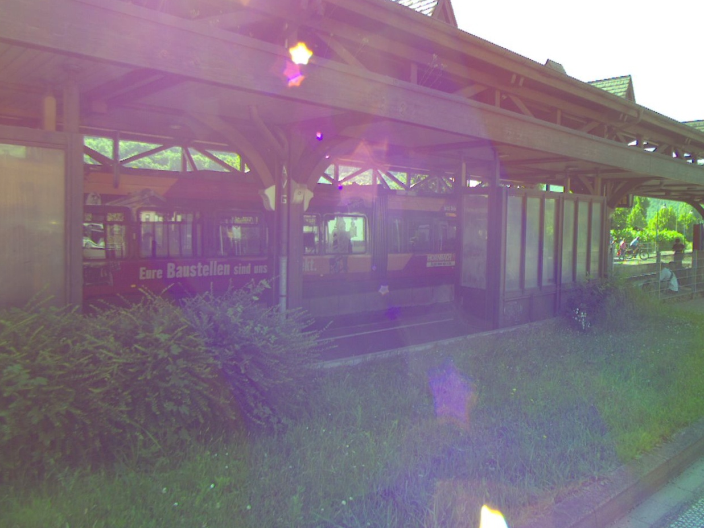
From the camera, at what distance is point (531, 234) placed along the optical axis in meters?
9.44

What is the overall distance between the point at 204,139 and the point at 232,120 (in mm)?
1156

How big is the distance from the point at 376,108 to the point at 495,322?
4.36 m

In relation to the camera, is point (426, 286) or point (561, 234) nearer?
point (561, 234)

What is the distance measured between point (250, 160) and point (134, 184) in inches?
309

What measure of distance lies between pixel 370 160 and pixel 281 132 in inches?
133

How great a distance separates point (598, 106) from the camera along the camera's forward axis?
1435 cm

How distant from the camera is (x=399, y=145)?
365 inches

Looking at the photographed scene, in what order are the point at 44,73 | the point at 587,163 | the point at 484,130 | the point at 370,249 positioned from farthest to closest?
the point at 370,249, the point at 587,163, the point at 484,130, the point at 44,73

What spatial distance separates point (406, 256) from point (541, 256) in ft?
36.2

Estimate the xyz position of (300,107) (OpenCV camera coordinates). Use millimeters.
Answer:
(-578, -1689, 6270)

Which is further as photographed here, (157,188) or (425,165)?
(157,188)

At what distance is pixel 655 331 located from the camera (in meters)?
8.17

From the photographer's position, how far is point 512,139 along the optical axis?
792 cm

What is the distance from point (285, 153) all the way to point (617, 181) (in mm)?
11199

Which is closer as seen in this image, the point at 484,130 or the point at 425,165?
the point at 484,130

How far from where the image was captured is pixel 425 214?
69.7ft

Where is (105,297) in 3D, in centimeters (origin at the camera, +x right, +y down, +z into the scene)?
(-586, 76, 1358)

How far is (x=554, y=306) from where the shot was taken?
393 inches

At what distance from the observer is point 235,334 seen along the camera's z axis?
11957 mm

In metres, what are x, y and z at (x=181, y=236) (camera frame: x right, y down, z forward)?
(-5.18, -0.83, 17.27)

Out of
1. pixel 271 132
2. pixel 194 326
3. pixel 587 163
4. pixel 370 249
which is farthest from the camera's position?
pixel 370 249

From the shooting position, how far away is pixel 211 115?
682 centimetres
